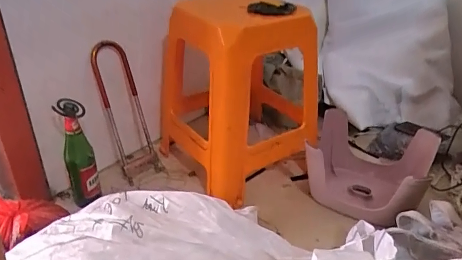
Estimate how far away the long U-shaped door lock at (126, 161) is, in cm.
103.8
